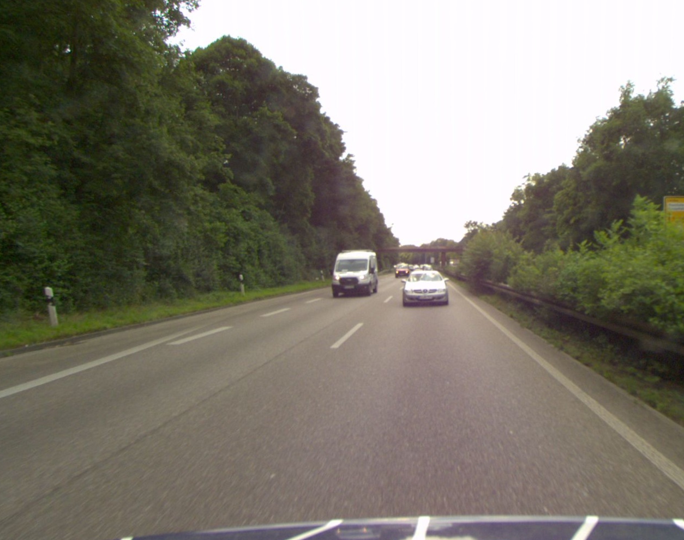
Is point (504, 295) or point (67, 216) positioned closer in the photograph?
point (67, 216)

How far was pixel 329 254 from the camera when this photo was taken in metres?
55.1

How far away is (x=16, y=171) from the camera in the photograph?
16728mm

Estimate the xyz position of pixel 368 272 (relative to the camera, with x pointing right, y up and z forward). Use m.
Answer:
(1.68, -0.15, 26.33)

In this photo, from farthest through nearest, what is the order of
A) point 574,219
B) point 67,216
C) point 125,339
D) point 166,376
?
point 574,219
point 67,216
point 125,339
point 166,376

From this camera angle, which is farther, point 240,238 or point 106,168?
point 240,238

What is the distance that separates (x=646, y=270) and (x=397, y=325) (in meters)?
8.30

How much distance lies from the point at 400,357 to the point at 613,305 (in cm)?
392

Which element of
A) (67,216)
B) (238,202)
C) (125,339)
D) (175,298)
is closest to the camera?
(125,339)

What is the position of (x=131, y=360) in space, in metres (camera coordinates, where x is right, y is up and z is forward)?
(-3.89, -1.76, 10.43)

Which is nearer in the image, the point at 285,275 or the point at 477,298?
the point at 477,298

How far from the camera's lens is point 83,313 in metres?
17.6

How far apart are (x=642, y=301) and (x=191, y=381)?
6498 mm

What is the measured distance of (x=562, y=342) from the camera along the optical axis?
9258 mm

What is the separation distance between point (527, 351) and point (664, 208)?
35412mm

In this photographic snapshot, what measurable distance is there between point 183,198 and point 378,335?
11.0m

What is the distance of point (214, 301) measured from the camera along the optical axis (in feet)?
74.3

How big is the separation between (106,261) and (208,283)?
7.20 metres

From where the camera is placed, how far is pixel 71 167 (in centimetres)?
2148

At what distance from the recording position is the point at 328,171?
2402 inches

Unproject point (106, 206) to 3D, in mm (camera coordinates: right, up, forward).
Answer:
(-8437, 2362, 20258)

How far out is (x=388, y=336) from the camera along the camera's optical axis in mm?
11655

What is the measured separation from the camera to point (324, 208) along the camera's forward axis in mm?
61723
